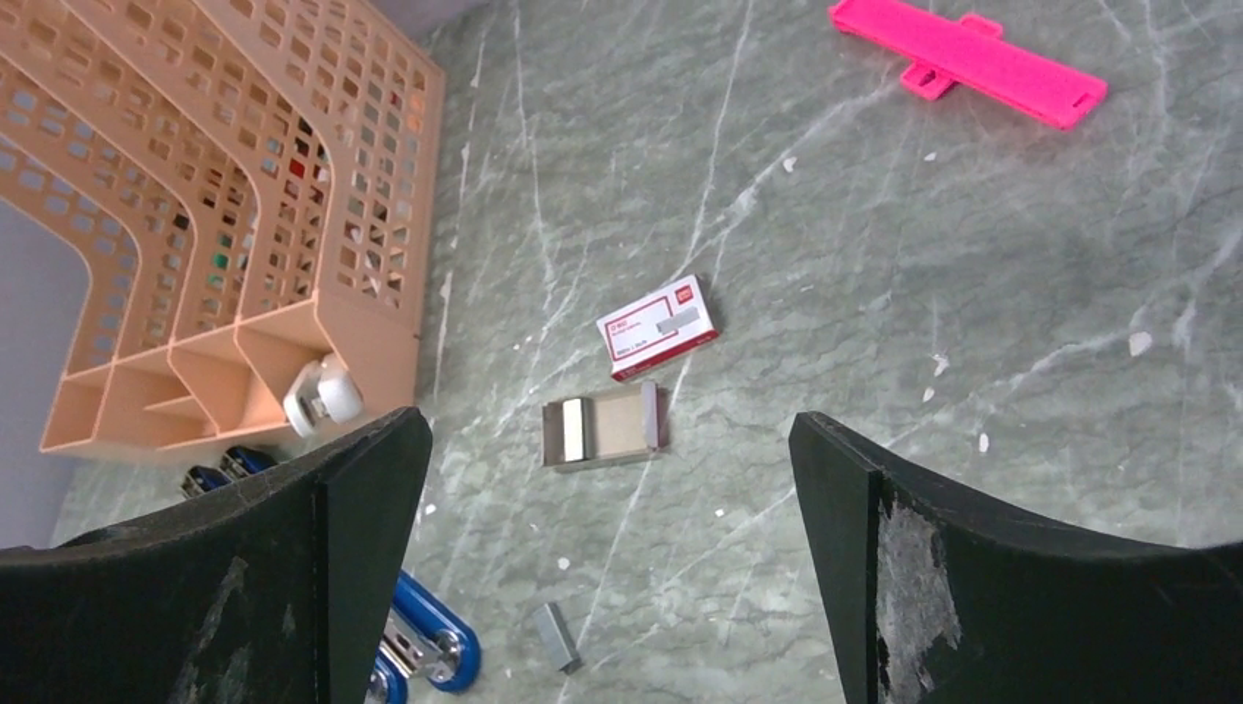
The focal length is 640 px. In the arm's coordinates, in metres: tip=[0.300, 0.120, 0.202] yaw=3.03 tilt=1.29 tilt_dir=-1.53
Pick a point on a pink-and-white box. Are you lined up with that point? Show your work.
Pink-and-white box: at (658, 329)
Where the gripper would land if lowered vertically: (804, 520)
Error right in the picture ≈ -0.071 m
Error up in the picture ≈ 0.111 m
Picture right, in the arm's axes = (cos(yaw), sin(yaw)) = (cos(3.03), sin(3.03)) = (-0.994, 0.111)
Picture up, in the arm's axes = (-sin(yaw), cos(yaw)) = (-0.111, -0.994)
Move = error right * picture right + error up * picture up = -0.071 * (-0.994, 0.111) + 0.111 * (-0.111, -0.994) = (0.058, -0.118) m
Goal = tip + move = (0.300, 0.120) + (0.058, -0.118) = (0.358, 0.002) m
Distance to move = sqrt(0.058^2 + (-0.118)^2) = 0.131 m
Lined up (within 0.02 m)? 0.131 >= 0.02, so no
